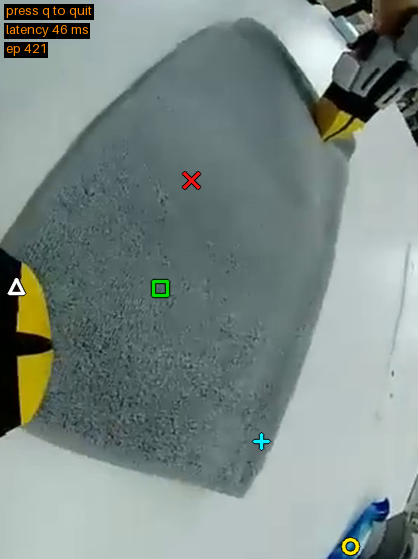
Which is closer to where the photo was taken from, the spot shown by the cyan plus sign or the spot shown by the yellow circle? The spot shown by the cyan plus sign is nearer.
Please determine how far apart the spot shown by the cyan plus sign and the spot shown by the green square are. Straight line: 10.7 cm.
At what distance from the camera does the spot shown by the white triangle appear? Maybe 7.6 cm.
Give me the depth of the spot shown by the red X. The depth is 15.4 cm.
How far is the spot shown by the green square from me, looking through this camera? The spot shown by the green square sits about 13.6 cm away.
